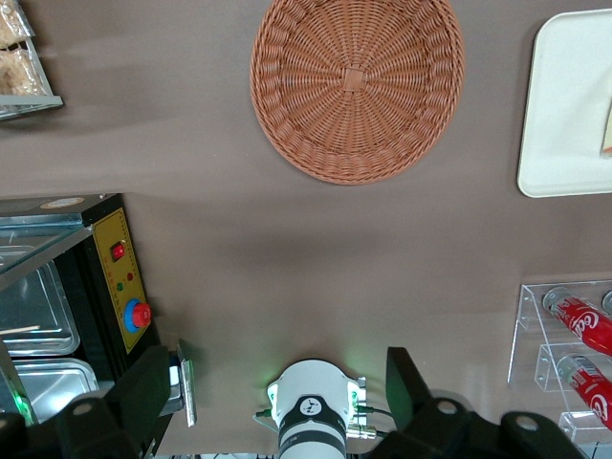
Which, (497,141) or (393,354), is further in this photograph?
(497,141)

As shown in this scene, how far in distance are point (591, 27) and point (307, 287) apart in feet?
1.91

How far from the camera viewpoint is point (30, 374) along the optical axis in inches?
24.71

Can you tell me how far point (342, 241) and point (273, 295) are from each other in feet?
0.55

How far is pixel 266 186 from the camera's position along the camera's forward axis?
2.038 feet

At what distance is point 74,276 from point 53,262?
1.45 inches

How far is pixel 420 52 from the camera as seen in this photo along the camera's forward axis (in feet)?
1.74

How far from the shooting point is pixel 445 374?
75.0 centimetres

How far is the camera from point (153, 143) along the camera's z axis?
600 millimetres

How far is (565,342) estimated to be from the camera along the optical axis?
708mm

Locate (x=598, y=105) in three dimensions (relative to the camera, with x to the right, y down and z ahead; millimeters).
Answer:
(440, -196, 562)

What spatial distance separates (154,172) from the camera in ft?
2.02

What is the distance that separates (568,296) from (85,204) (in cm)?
82.5

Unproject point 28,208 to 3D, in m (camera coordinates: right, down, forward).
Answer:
(-0.430, -0.039, 0.565)

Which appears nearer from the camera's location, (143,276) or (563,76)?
(563,76)

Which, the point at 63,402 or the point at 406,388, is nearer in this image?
the point at 406,388

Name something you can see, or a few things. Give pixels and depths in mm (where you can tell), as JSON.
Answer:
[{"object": "basket", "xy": [357, 86], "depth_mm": 549}, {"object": "sandwich", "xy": [609, 130]}, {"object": "tray", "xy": [564, 115], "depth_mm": 567}]

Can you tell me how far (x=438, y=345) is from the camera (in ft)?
2.38
